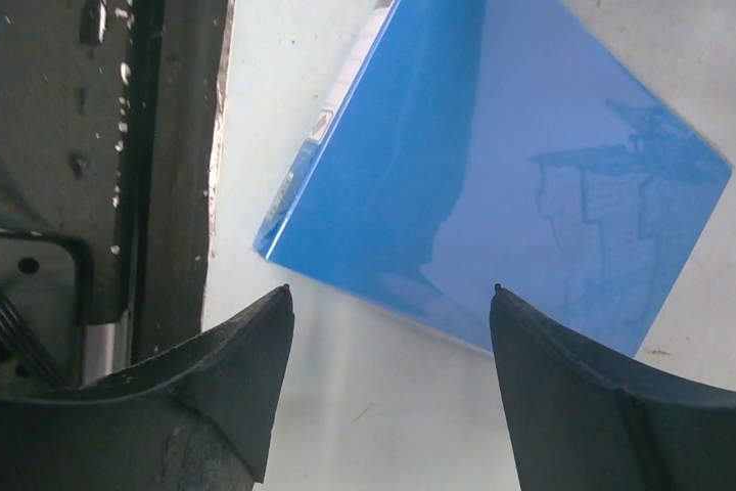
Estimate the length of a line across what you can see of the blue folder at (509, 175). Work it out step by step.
True size ≈ 16.1 cm
Endpoints: (432, 325), (585, 28)
Apparent size = √((585 − 432)² + (325 − 28)²) = 334 px
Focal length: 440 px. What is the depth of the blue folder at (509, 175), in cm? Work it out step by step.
Depth = focal length × true size ÷ apparent size = 440 × 16.1 ÷ 334 = 21.2 cm
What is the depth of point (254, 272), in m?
0.193
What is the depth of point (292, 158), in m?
0.189
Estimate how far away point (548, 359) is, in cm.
9.3
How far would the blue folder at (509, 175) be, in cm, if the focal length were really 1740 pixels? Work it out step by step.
Depth = focal length × true size ÷ apparent size = 1740 × 16.1 ÷ 334 = 83.9 cm
